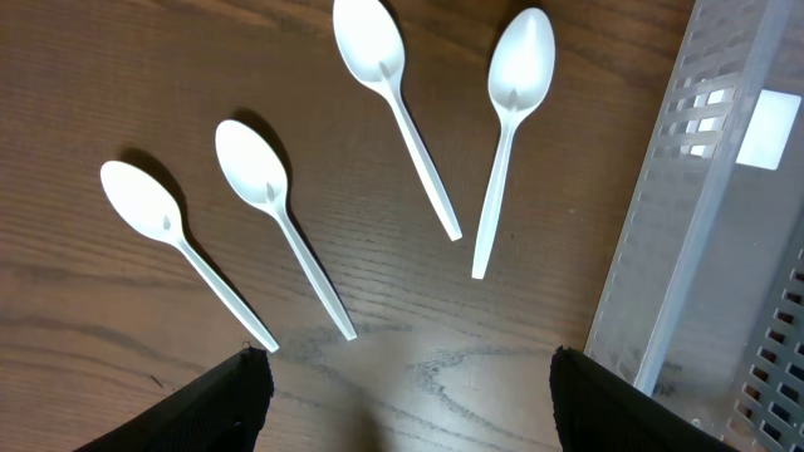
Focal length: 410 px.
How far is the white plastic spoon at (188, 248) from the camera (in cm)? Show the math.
Actual size: about 14.3 cm
Edge pixels: (104, 164), (258, 317)
Apparent size = sqrt((258 - 104)^2 + (317 - 164)^2) = 217 px
Distance = focal length * actual size / apparent size = 410 * 14.3 / 217 = 27.0 cm
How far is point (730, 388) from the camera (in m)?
0.282
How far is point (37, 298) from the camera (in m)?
0.301
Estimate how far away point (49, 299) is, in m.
0.301
